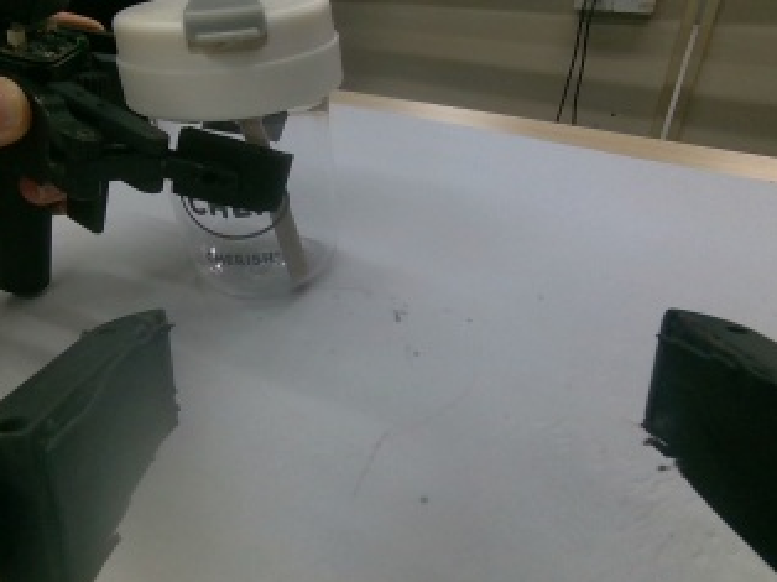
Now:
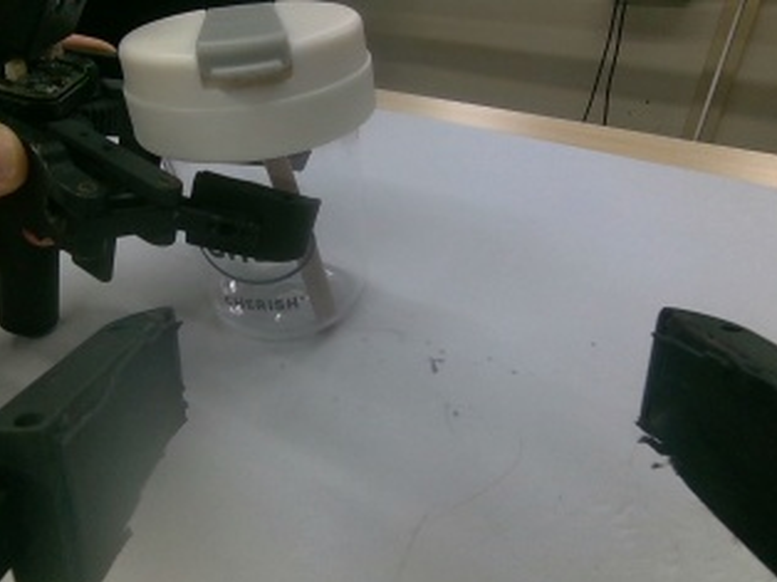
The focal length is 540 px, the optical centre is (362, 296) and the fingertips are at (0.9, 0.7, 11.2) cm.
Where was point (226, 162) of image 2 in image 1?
[208, 122]
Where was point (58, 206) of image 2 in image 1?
[58, 151]
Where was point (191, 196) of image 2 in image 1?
[177, 149]
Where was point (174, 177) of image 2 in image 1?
[161, 131]
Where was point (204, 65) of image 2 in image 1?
[190, 31]
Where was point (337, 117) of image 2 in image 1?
[307, 83]
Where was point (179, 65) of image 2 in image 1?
[168, 32]
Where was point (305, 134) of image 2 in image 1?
[279, 96]
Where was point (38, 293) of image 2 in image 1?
[31, 255]
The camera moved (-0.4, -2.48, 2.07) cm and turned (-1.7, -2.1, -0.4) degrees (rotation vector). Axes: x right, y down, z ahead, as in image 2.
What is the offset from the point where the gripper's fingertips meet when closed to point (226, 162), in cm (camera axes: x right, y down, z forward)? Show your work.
Same point in image 1: (208, 122)
Lens distortion: small
Without the rotation = (208, 122) rotated by (1.7, 2.1, 0.4) degrees = (229, 105)
Parallax in y = 105 - 162 = -57 px
Pixels from centre = 105 - 296 = -191 px
Depth = (focal length * move down - pixels from centre * move ahead) / parallax = (540 * (-2.48) - (-191) * 2.07) / (-57) = (-1339.2 - (-395.37)) / (-57) = -943.83 / (-57) = 16.6 cm
Right of the camera = (x - centre x) * depth / focal length = (226 - 362) * 16.6 / 540 = -4.2 cm
Down from the camera = (y - centre y) * depth / focal length = (162 - 296) * 16.6 / 540 = -4.1 cm
From the fingertips = (right, down, depth) - fingertips = (-4.2, -4.1, 16.6) - (0.9, 0.7, 11.2) = (-5.1, -4.8, 5.4) cm
Is that point where the fingertips would close? no
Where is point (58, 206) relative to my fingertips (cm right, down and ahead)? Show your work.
Same point in image 1: (58, 151)
Lens distortion: small
Without the rotation = (58, 151) rotated by (1.7, 2.1, 0.4) degrees = (82, 135)
Parallax in y = 135 - 206 = -71 px
Pixels from centre = 135 - 296 = -161 px
Depth = (focal length * move down - pixels from centre * move ahead) / parallax = (540 * (-2.48) - (-161) * 2.07) / (-71) = (-1339.2 - (-333.27)) / (-71) = -1005.93 / (-71) = 14.2 cm
Right of the camera = (x - centre x) * depth / focal length = (58 - 362) * 14.2 / 540 = -8.0 cm
Down from the camera = (y - centre y) * depth / focal length = (206 - 296) * 14.2 / 540 = -2.4 cm
From the fingertips = (right, down, depth) - fingertips = (-8.0, -2.4, 14.2) - (0.9, 0.7, 11.2) = (-8.9, -3.1, 3.0) cm
Is that point where the fingertips would close? no
